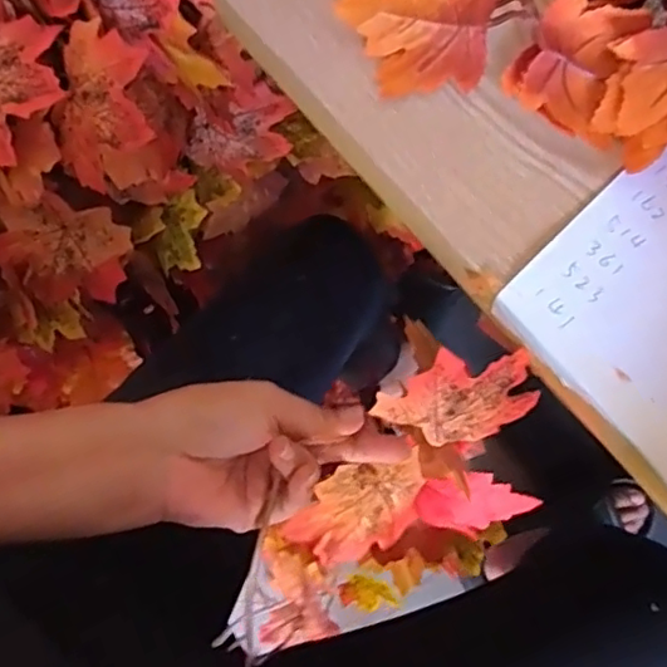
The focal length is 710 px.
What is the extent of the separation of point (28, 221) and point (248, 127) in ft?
0.552

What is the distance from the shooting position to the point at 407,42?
14.29 inches

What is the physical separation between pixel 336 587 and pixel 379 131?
0.680 metres

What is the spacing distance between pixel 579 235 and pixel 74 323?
1.353 ft

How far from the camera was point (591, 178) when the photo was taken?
34.9cm

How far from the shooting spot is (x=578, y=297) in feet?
1.096

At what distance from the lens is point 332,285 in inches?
22.32

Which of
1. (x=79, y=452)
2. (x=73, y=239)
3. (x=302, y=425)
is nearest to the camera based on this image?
(x=79, y=452)

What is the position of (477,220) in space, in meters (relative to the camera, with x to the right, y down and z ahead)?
(0.071, -0.057, 0.350)

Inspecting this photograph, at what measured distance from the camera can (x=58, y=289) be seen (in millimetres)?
515

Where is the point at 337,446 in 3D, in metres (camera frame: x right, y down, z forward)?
(0.002, 0.058, 0.378)

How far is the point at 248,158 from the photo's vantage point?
0.529 meters

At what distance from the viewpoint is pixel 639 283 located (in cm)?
33.7

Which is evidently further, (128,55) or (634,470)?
(128,55)

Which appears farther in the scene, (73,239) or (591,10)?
(73,239)

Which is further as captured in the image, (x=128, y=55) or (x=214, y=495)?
(x=128, y=55)

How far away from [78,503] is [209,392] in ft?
0.249

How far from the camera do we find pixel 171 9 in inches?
15.46

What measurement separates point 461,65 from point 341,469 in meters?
0.218

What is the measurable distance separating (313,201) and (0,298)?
30.6 centimetres

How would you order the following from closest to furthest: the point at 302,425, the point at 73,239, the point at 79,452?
the point at 79,452
the point at 302,425
the point at 73,239

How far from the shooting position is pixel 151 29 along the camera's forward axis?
0.408 m

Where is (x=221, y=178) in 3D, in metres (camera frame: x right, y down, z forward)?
(-0.091, -0.127, 0.569)
